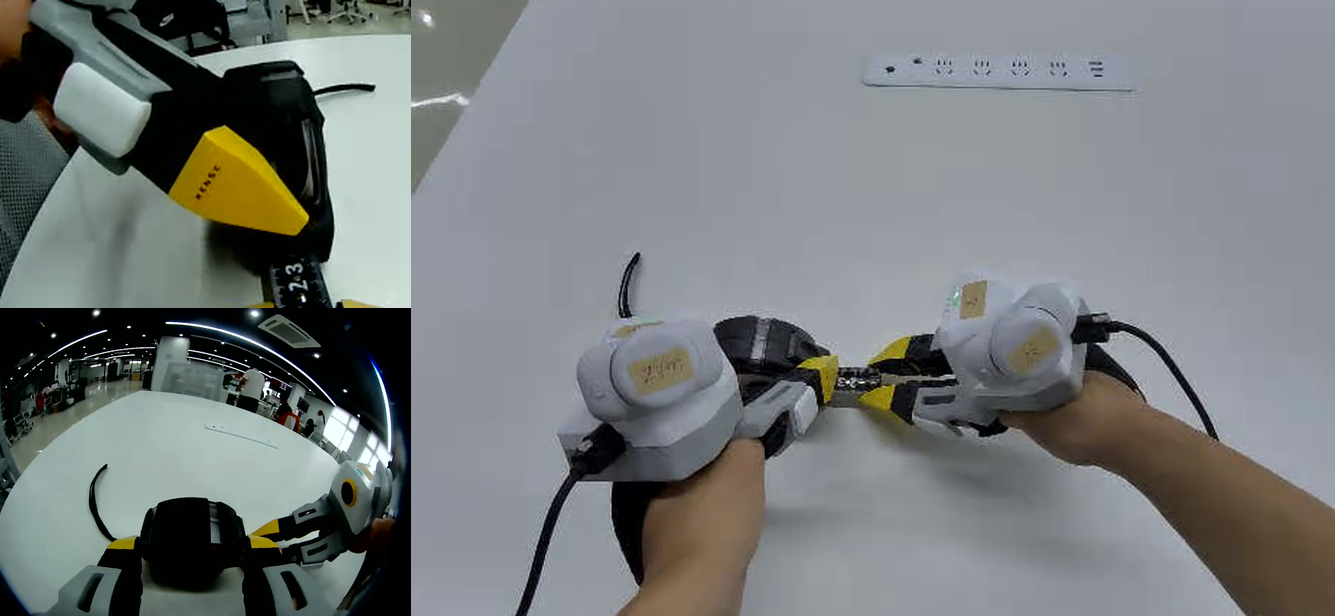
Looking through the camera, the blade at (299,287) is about 116 millimetres away.
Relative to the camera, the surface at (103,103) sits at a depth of 96 millimetres.
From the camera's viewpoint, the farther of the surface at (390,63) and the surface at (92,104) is the surface at (390,63).
